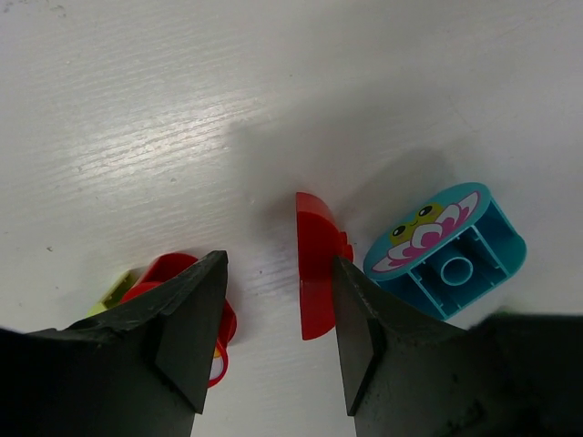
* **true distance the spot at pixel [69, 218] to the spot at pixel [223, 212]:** 7.9 centimeters
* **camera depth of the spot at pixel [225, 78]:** 15.9 centimeters
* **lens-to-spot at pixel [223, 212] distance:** 17.9 centimeters
